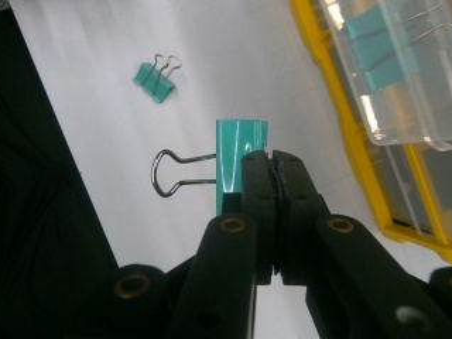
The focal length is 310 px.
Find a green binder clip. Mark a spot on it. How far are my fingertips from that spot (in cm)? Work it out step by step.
Where the fingertips would meet: at (268, 187), depth ≈ 11.2 cm
Green binder clip: at (151, 81), depth ≈ 35.9 cm
Forward = object depth - fingertip depth = 35.9 - 11.2 = 24.7 cm
Right of the fingertips ≈ -11.6 cm
Down from the fingertips ≈ -11.0 cm
Total distance = sqrt(forward^2 + right^2 + down^2) = sqrt(24.7^2 + (-11.6)^2 + (-11.0)^2) = 29.4 cm
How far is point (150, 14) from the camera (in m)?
0.368
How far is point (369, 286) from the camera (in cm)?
5.5
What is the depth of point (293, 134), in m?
0.392
